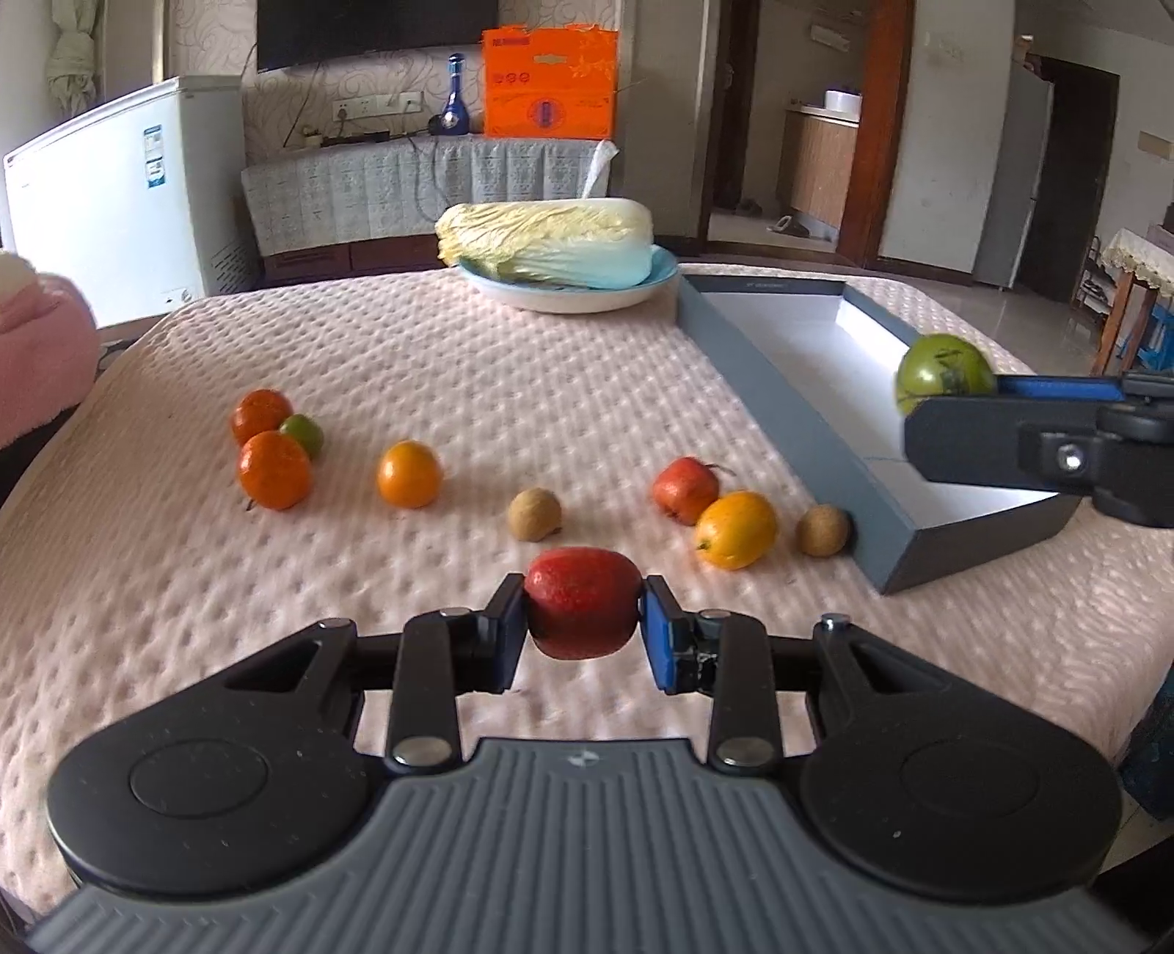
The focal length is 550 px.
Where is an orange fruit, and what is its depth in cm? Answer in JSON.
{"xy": [409, 474], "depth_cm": 24.7}
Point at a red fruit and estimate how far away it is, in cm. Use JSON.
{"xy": [582, 600], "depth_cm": 13.9}
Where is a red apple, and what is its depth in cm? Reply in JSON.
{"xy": [684, 490], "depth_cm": 24.4}
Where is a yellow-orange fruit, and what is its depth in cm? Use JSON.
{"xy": [736, 530], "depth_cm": 22.3}
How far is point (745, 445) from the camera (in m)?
0.32
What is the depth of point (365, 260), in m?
1.66
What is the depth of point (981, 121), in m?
1.94
